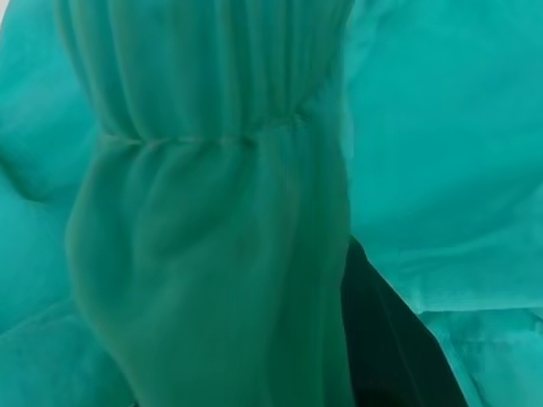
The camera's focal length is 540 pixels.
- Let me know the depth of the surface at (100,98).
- 62 millimeters
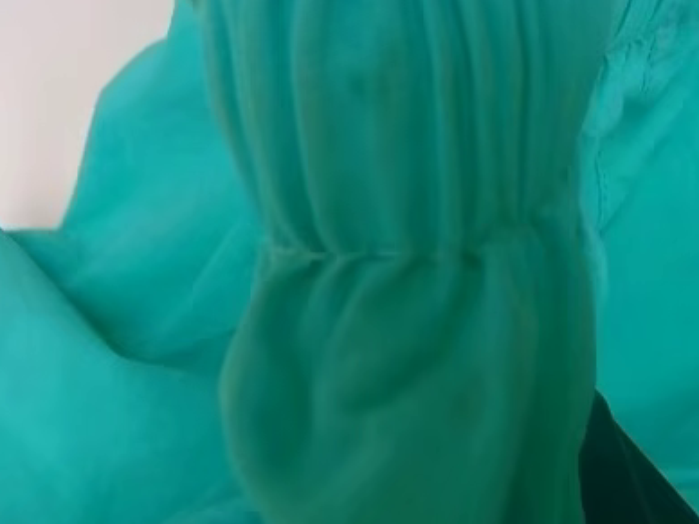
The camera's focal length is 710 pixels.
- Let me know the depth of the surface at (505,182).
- 63 millimeters
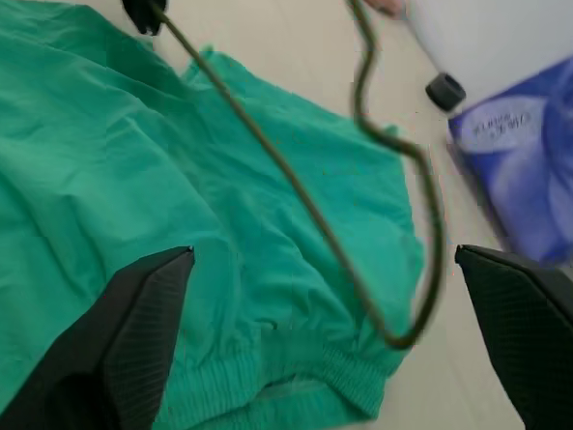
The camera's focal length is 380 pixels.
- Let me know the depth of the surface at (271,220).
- 275 millimeters
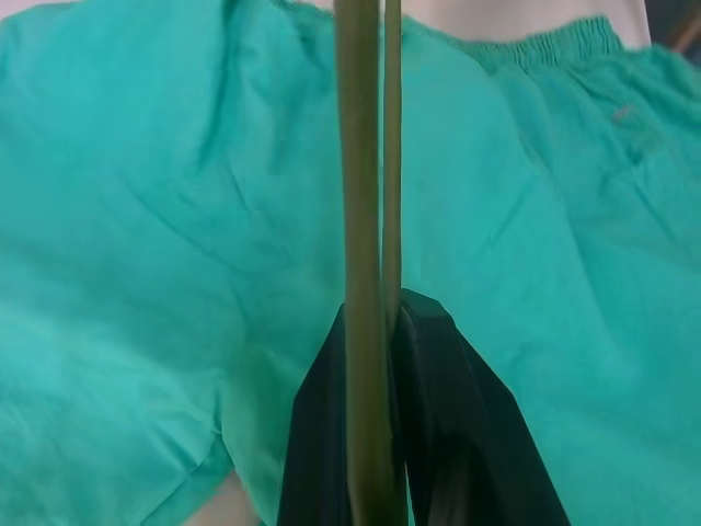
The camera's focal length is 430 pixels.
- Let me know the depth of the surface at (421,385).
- 64 millimeters
